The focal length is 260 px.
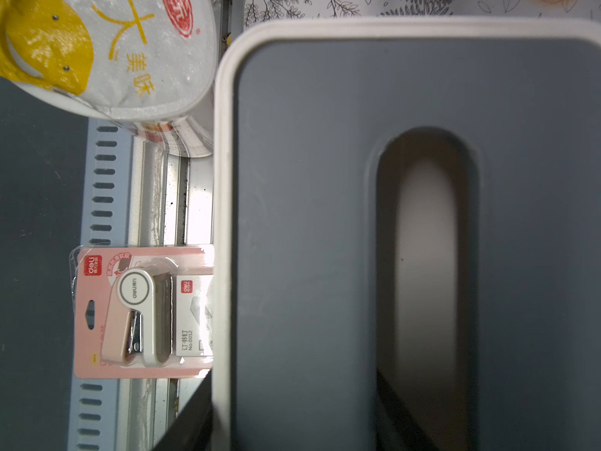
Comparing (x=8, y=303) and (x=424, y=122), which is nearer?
(x=424, y=122)

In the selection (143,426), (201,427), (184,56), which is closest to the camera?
(201,427)

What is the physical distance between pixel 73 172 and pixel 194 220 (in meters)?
0.110

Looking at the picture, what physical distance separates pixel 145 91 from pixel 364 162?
0.100 meters

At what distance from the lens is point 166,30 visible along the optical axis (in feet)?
0.372

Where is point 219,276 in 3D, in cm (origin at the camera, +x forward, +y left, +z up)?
(7.2, 2.3, -1.4)

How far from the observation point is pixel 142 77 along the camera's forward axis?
0.361 ft

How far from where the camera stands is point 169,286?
0.182 m

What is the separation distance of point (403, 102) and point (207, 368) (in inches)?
8.02

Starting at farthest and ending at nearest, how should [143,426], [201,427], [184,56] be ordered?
[143,426] → [184,56] → [201,427]

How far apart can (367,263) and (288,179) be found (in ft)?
0.107

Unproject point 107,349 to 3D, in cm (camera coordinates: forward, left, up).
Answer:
(17.1, 13.5, -8.1)

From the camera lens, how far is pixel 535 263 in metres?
0.081

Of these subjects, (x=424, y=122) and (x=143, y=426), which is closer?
(x=424, y=122)

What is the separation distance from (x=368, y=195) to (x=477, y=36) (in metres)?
0.052

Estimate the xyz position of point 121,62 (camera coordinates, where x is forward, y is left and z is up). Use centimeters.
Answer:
(11.1, 8.0, 6.8)

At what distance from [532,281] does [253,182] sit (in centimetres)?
8.9

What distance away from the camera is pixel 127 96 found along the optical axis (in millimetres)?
108

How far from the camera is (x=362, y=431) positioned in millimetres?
74

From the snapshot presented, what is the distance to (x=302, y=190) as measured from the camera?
0.245 ft

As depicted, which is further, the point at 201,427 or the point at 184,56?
the point at 184,56

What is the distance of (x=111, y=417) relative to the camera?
19.5 centimetres

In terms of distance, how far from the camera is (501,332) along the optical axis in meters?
0.081
